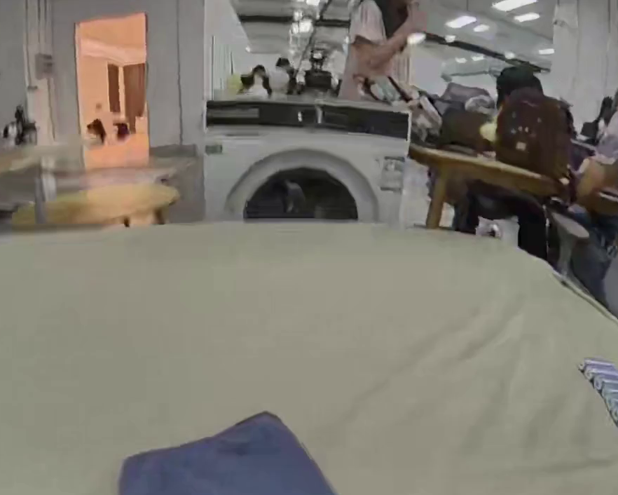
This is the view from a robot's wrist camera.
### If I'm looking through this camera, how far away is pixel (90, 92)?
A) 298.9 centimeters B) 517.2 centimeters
B

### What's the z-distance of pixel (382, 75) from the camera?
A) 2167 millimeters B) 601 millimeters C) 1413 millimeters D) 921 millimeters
C

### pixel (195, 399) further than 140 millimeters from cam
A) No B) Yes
B

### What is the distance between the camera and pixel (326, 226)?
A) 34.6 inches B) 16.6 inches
A

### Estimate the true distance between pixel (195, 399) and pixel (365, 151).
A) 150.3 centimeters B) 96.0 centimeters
B

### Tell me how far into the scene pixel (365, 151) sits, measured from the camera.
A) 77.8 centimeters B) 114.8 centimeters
B

